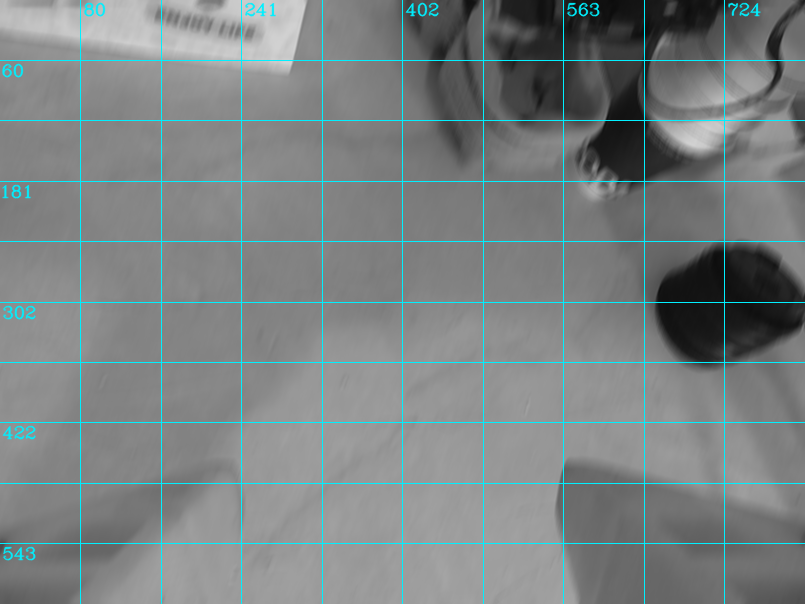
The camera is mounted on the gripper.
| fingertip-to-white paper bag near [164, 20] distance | 33.8 cm |
